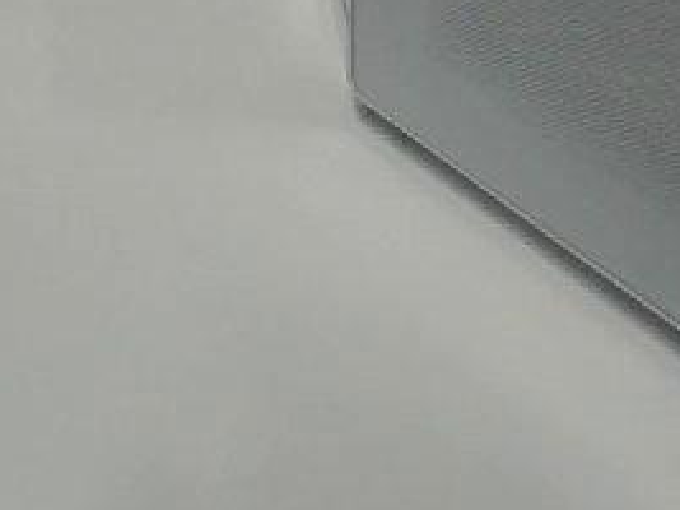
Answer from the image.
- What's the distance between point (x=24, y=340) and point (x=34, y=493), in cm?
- 7 centimeters.
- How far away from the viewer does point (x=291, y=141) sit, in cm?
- 52 centimeters.
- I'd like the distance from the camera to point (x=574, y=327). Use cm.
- 46 centimeters.
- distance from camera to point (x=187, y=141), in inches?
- 21 inches.
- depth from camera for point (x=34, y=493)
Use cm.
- 41 centimeters.
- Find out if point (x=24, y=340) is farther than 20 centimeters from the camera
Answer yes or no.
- Yes.
